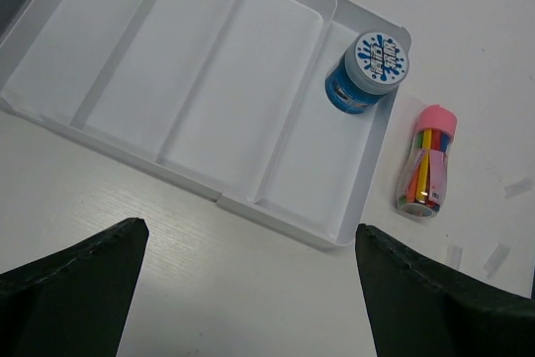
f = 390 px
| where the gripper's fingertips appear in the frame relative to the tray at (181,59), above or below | Below. |
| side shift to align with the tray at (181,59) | Left by 8.3 centimetres. |
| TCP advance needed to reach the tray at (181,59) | 27.9 centimetres. |
